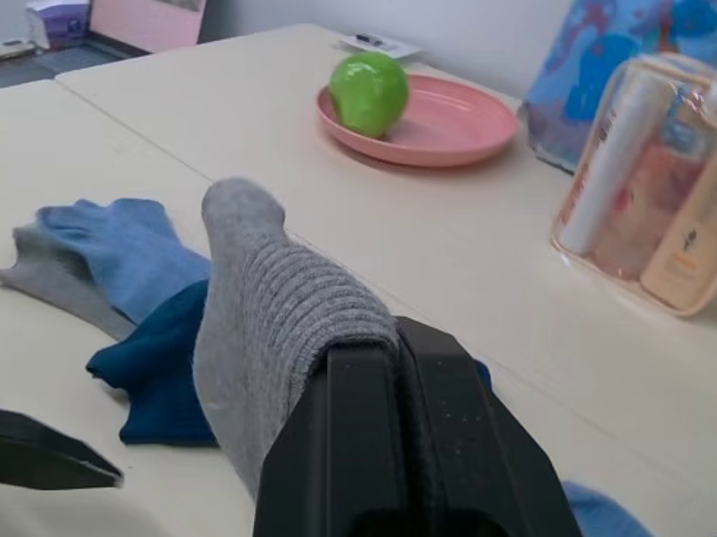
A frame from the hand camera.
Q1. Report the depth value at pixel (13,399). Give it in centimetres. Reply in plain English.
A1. By my estimate, pixel (13,399) is 27.0 cm from the camera.

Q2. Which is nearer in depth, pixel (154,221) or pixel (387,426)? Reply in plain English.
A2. Of pixel (154,221) and pixel (387,426), nearest the camera position is pixel (387,426).

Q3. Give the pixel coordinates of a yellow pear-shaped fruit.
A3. I can't see the yellow pear-shaped fruit here.

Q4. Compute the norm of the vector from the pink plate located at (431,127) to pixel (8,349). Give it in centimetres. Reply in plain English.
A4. Pixel (8,349) lies at a distance from the pink plate located at (431,127) of about 42.6 cm.

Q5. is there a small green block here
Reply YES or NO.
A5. NO

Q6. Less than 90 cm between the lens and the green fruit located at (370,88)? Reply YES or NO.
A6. YES

